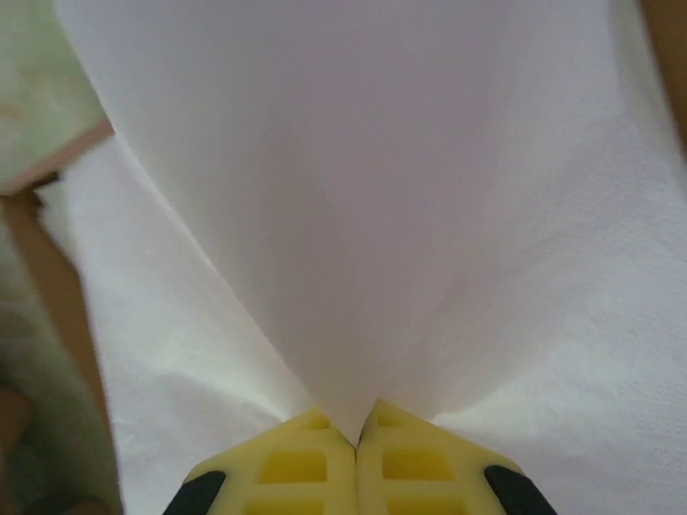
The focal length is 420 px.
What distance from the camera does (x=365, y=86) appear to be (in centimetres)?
13.1

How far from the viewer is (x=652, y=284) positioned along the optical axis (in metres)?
0.128

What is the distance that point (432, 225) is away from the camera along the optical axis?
132 millimetres

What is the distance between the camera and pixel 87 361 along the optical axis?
138 millimetres

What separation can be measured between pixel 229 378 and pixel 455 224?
0.283ft

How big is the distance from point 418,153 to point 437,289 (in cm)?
4.3

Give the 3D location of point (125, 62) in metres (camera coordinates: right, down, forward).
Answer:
(-0.076, -0.067, 0.142)

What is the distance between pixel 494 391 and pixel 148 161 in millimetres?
134

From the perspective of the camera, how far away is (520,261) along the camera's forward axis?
0.131m

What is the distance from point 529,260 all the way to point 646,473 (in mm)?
74

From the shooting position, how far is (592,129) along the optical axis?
128mm

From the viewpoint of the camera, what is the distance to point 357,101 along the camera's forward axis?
13.1 cm

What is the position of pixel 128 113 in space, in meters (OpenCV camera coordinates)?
(-0.073, -0.049, 0.139)

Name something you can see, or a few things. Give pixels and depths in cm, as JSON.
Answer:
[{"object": "white napkin", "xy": [355, 215], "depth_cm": 13.4}]

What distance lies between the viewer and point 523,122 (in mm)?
128
